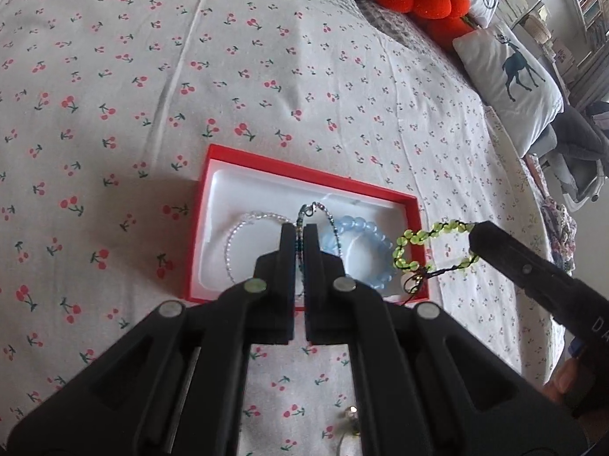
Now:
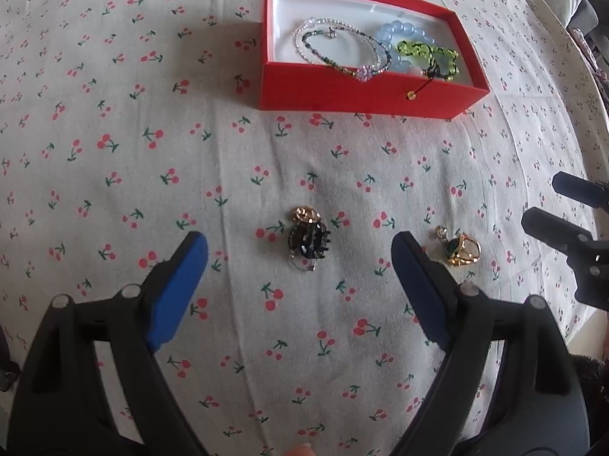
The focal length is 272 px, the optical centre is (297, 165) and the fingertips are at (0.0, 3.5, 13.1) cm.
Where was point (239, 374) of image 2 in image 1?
out of view
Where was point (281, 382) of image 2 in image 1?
out of view
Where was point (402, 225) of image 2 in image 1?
[312, 413]
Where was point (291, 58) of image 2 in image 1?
[218, 271]
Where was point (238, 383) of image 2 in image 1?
out of view
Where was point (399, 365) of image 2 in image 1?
out of view
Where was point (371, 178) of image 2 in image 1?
[286, 378]
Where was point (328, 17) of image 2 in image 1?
[272, 210]
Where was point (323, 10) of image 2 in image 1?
[269, 195]
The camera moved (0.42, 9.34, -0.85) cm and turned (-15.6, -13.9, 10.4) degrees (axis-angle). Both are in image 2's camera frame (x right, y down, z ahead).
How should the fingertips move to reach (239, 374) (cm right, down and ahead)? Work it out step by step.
Same point in image 1: out of view, so can't triangulate
Depth by eye ≈ 12.5 cm
Right of the camera ≈ -3.5 cm
Down from the camera ≈ 12.6 cm
From the fingertips = (right, down, depth) − fingertips = (-3.5, 12.6, 12.5) − (0.0, 3.5, 13.1) = (-3.5, 9.1, -0.6) cm
Between the fingers? no
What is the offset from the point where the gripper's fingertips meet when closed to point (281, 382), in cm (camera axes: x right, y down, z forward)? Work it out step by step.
Same point in image 1: out of view, so can't triangulate
Depth by eye ≈ 12.7 cm
Right of the camera ≈ -1.0 cm
Down from the camera ≈ 13.4 cm
From the fingertips = (right, down, depth) − fingertips = (-1.0, 13.4, 12.7) − (0.0, 3.5, 13.1) = (-1.0, 9.9, -0.4) cm
Between the fingers? no
